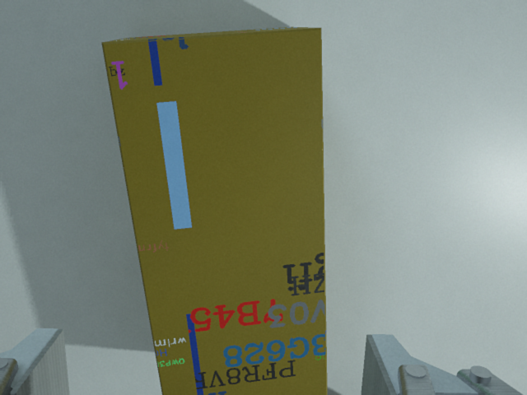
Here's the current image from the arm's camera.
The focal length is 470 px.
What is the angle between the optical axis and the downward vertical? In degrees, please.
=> 21 degrees
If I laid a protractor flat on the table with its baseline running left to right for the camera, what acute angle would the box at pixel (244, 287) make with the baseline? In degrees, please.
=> 87 degrees
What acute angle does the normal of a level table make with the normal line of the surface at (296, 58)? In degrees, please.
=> 0 degrees
